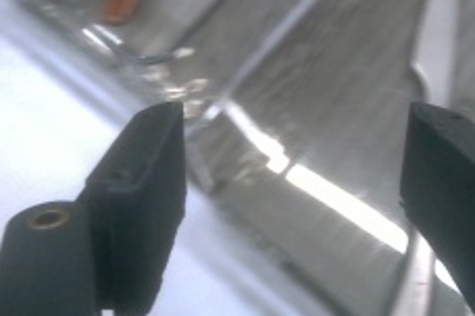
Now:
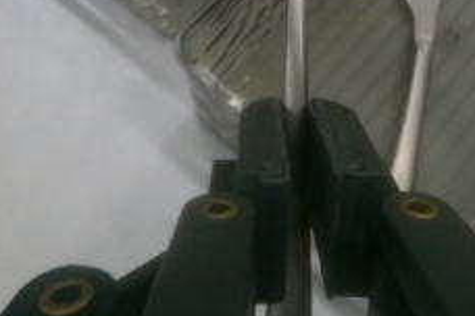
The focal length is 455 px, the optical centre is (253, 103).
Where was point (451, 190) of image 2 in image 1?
out of view
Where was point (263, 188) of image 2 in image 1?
on the gripper
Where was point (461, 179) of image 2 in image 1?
out of view
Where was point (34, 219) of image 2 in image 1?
out of view
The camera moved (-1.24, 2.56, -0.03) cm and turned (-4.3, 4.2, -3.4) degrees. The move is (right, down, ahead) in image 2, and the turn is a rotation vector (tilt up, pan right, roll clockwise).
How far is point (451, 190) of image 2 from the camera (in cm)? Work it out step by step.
Same point in image 1: out of view, so can't triangulate
Estimated depth ≈ 22.4 cm
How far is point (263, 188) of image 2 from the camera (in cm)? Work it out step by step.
Same point in image 1: it moves with the camera, so can't triangulate
Estimated depth ≈ 6.8 cm
